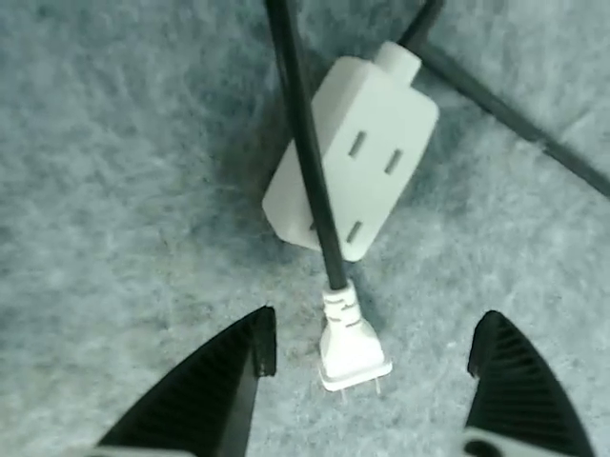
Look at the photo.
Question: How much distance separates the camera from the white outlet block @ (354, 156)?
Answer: 10.8 cm

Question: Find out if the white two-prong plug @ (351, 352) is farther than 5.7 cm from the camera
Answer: yes

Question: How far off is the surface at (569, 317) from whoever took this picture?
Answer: 18.4 cm

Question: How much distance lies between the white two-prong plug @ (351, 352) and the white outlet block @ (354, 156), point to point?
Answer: 6.5 cm

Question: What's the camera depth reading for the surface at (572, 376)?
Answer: 19.9 cm

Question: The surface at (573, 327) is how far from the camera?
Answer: 18.7 cm

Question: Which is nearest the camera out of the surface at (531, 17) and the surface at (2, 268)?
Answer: the surface at (2, 268)

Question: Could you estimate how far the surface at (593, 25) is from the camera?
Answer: 14.2 cm

